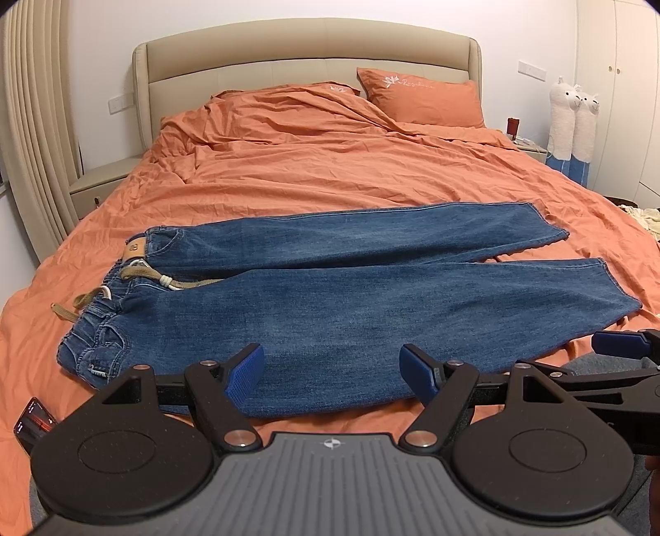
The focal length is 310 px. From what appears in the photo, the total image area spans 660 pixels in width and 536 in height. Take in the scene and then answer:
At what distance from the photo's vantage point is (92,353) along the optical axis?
279mm

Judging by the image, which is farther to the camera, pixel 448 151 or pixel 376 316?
pixel 448 151

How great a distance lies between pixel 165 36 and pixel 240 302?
1581 mm

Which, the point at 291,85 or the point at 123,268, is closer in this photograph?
the point at 123,268

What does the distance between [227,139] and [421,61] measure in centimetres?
114.1

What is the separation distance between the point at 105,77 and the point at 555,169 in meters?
2.76

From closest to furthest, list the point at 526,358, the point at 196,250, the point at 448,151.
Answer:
1. the point at 526,358
2. the point at 196,250
3. the point at 448,151

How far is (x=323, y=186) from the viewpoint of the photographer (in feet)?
2.33

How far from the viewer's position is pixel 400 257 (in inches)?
18.51

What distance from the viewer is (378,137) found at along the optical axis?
3.446 feet

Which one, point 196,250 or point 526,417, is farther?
point 196,250

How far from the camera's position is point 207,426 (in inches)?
2.60

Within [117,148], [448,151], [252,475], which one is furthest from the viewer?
[117,148]

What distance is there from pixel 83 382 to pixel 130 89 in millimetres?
1628

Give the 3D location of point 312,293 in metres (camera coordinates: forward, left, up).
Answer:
(0.384, 0.023, -0.021)

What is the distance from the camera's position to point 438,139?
3.443 feet

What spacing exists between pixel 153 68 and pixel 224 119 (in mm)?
612

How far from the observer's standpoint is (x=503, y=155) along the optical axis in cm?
99.2

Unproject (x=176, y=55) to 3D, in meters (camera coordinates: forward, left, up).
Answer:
(1.070, 0.752, 1.077)

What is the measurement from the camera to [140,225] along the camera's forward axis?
21.72 inches

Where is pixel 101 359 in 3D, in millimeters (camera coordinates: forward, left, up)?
(276, 267, -96)

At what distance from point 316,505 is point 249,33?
5.418ft

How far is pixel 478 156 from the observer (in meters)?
0.94
